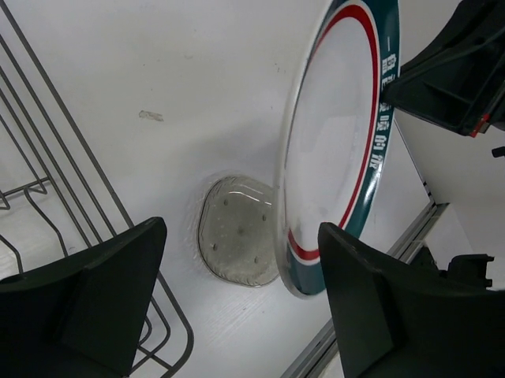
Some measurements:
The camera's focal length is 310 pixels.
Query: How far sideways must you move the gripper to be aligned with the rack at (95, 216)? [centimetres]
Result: Left: 16.2 centimeters
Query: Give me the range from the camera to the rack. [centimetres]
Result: 32.9 centimeters
